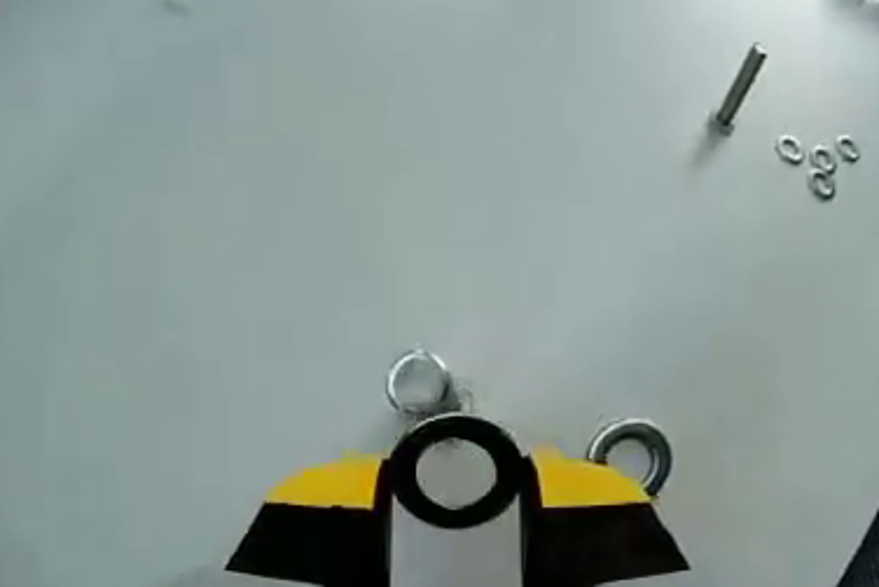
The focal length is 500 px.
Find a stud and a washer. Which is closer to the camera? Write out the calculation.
Stud: at (419, 382), depth ≈ 13.7 cm
Washer: at (457, 471), depth ≈ 18.4 cm
Compare the depths: 13.7 < 18.4
Answer: stud
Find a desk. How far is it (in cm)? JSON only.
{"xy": [253, 141], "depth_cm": 26.7}
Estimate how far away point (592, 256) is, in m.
0.221
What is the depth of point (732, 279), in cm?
21.0
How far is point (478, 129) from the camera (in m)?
0.257
